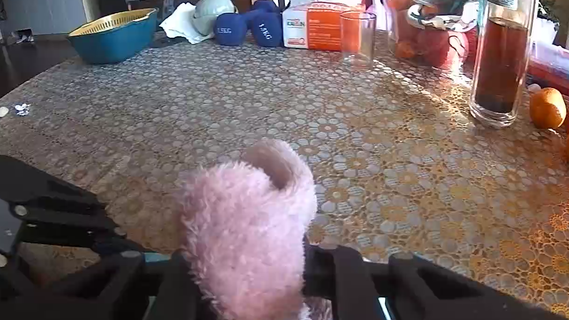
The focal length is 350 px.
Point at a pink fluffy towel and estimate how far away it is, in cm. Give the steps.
Location: (246, 213)
Opposite edges: (185, 233), (304, 233)
Size in the image = 304 - 185 = 119 px
Real size ~ 3.0 cm
Depth = focal length * real size / size in the image = 350 * 3.0 / 119 = 8.8 cm
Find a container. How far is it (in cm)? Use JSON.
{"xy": [510, 11], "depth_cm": 26.8}
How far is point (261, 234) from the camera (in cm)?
8.2
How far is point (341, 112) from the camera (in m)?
0.38
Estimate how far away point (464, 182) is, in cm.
26.9
